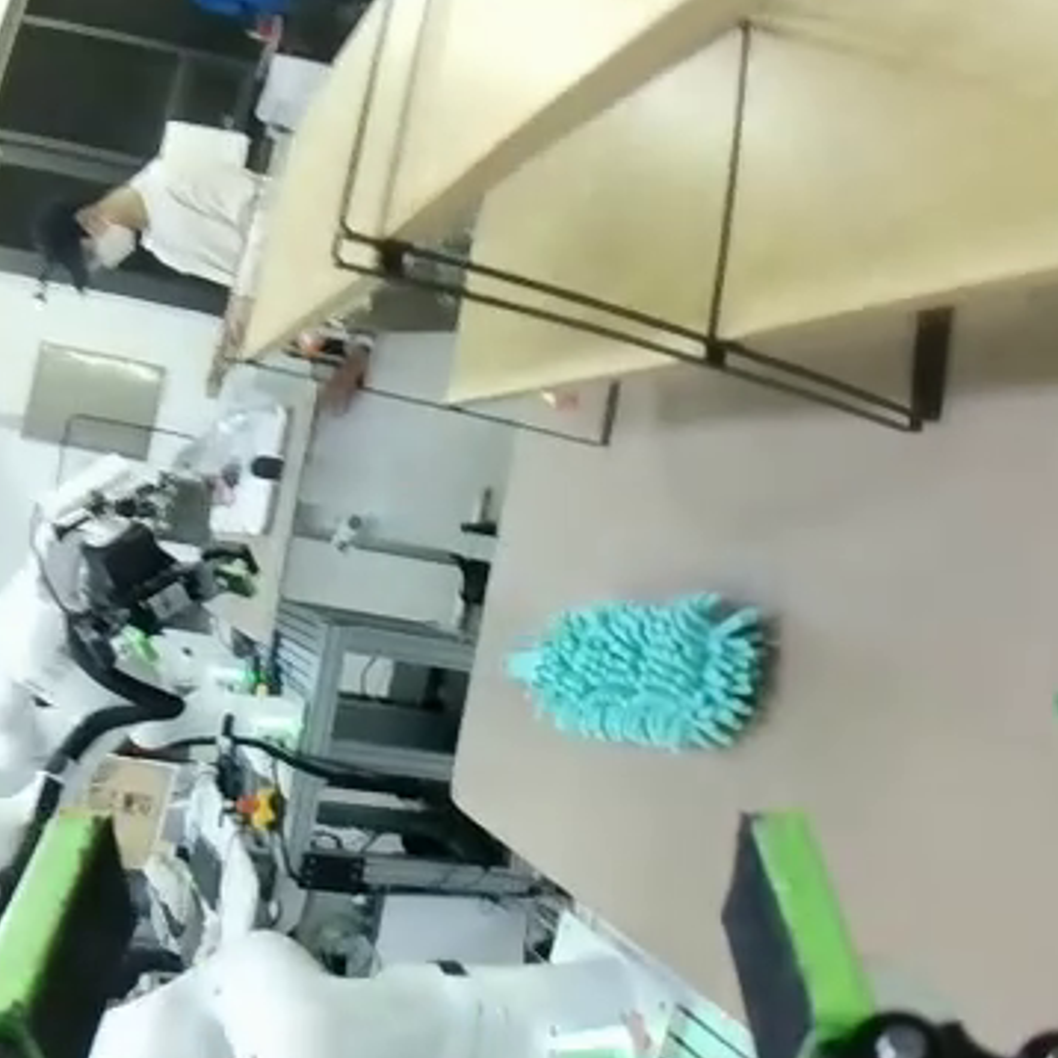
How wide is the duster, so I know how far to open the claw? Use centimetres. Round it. Approx. 11cm
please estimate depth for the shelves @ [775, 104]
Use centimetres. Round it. Approx. 49cm
